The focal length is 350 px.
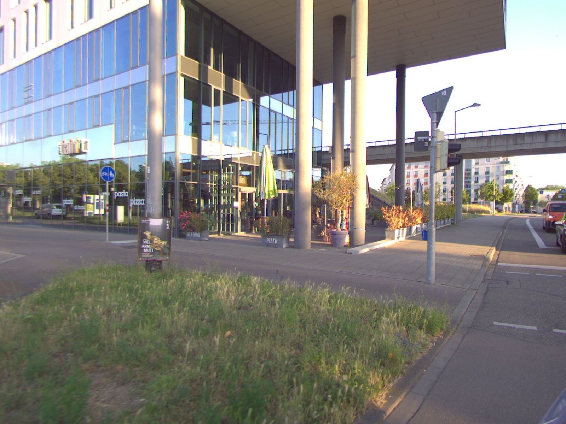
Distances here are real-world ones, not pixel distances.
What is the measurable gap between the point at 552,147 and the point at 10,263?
32509 mm

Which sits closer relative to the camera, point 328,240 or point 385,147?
point 328,240

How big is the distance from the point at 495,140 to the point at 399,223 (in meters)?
18.1

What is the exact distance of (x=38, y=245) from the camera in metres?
12.4

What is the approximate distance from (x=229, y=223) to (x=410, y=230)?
17281mm

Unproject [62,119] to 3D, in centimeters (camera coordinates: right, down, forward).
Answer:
(-1308, -530, 2154)

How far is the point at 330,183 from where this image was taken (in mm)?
12846

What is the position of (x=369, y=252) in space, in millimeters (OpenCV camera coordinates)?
(2691, 1225, 10823)

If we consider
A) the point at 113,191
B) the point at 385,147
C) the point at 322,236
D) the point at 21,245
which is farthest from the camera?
the point at 385,147

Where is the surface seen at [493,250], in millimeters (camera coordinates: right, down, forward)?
(6945, 1226, 11259)

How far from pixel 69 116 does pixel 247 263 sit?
18071mm

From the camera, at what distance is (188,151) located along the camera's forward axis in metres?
16.3

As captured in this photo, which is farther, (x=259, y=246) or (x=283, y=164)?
(x=283, y=164)

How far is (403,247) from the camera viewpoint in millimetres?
11865

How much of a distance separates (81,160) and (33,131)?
260 inches

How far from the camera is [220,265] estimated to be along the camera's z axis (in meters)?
8.70

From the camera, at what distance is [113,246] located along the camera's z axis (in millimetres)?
11996

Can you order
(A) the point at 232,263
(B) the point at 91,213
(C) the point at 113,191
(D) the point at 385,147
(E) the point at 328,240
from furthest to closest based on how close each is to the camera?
(B) the point at 91,213, (D) the point at 385,147, (C) the point at 113,191, (E) the point at 328,240, (A) the point at 232,263

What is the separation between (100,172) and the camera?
13758 mm

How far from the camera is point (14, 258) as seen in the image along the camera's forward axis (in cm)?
920

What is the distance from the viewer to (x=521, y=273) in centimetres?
817

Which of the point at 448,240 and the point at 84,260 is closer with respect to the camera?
the point at 84,260

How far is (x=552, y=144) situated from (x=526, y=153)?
3739mm
